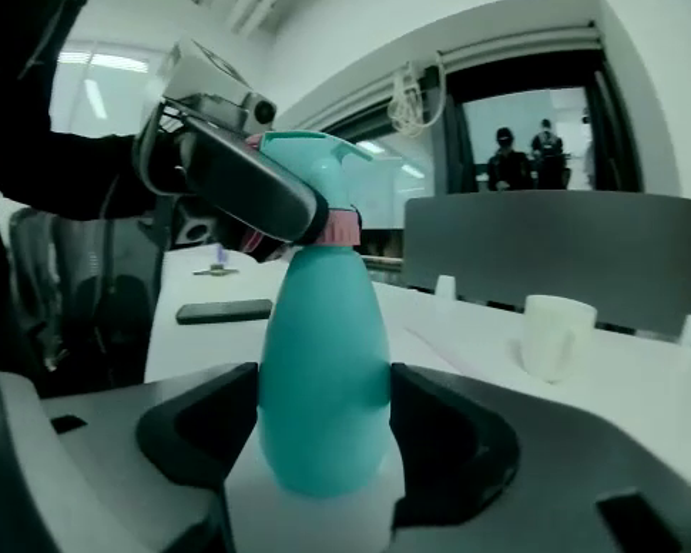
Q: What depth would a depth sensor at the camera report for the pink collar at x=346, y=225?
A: 9.1 centimeters
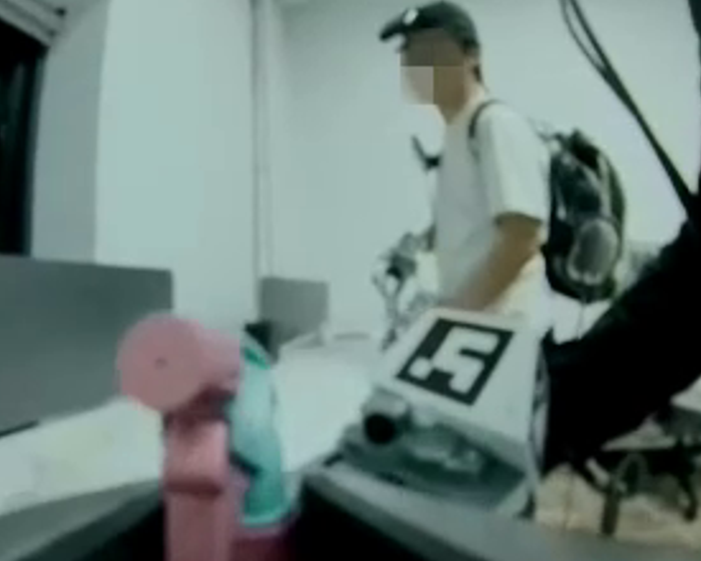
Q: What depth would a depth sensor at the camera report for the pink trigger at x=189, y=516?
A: 6.0 centimeters
